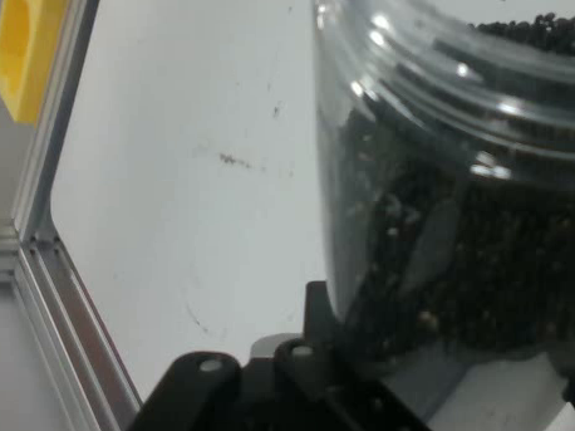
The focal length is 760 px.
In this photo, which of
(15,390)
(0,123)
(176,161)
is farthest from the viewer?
(0,123)

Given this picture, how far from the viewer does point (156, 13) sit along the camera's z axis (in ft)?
1.975

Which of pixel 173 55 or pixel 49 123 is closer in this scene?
pixel 173 55

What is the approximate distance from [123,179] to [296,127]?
24.2 centimetres

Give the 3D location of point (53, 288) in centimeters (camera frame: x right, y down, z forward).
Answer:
(-25.3, 7.8, 84.3)

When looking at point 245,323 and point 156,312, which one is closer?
point 245,323

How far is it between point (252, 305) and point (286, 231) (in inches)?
2.39

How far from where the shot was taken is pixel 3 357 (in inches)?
32.75

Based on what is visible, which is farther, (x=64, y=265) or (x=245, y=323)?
(x=64, y=265)

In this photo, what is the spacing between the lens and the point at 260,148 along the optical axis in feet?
1.588

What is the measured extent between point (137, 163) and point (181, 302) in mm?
130

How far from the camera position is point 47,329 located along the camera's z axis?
812 millimetres

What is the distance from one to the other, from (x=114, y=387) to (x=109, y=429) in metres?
0.039

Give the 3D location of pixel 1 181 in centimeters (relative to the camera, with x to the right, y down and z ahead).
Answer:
(-40.3, -4.9, 109.8)

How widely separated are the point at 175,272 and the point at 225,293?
2.79 inches

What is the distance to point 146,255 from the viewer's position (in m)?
0.612

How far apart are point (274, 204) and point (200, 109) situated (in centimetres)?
11.4

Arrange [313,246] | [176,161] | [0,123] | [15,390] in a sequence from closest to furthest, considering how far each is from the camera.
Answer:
[313,246] → [176,161] → [15,390] → [0,123]

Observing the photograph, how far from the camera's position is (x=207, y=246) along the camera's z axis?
536mm

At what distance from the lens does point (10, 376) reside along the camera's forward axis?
2.670 feet

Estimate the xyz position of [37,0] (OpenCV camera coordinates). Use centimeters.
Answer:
(-27.8, -24.0, 85.3)

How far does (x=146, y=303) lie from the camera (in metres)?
0.612

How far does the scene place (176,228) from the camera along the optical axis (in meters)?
0.573
